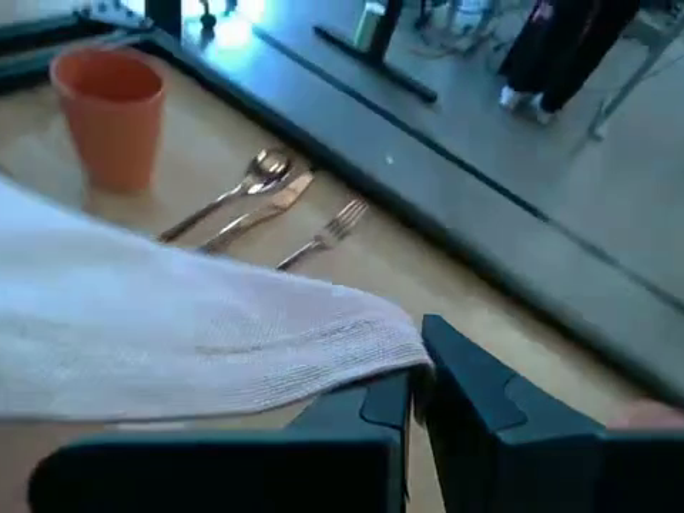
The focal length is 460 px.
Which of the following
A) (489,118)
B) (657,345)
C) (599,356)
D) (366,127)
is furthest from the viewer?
(489,118)

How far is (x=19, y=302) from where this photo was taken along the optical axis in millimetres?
142

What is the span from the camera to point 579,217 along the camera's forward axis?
197.6 centimetres

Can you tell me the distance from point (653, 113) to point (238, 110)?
3331 mm

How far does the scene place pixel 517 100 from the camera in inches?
95.81

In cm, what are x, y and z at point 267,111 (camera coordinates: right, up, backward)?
(-8.6, 16.8, -54.9)

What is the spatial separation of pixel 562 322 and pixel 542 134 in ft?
7.180

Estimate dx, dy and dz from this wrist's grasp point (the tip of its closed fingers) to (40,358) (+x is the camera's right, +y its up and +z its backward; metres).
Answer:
(-0.099, -0.008, -0.021)

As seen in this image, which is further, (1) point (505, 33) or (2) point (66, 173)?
(1) point (505, 33)

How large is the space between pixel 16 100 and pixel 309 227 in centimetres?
31.1

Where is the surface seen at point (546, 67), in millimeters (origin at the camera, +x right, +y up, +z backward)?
(1041, 960, -2273)

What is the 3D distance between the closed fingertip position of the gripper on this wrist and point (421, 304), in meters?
0.348

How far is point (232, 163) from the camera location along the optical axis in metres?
0.501

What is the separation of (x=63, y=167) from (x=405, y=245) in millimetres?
332

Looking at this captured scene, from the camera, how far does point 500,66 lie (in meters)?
2.615

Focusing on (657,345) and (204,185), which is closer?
(204,185)

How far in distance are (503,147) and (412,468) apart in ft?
6.835

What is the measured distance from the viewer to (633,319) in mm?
1657

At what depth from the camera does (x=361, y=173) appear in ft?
1.713

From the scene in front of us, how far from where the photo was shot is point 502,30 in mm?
2774

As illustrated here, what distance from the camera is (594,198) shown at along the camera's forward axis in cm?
210.8

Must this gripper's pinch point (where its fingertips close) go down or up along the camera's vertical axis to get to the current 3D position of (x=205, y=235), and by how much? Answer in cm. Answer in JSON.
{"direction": "up", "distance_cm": 3.8}

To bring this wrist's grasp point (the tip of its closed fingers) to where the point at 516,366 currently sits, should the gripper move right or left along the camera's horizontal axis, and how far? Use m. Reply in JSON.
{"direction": "right", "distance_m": 0.148}

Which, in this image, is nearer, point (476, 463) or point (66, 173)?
point (476, 463)

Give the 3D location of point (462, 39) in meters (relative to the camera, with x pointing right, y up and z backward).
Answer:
(0.724, 1.300, -2.720)

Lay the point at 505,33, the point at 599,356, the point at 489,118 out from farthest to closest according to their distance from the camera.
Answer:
the point at 505,33
the point at 489,118
the point at 599,356

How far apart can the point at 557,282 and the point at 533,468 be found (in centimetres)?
181.2
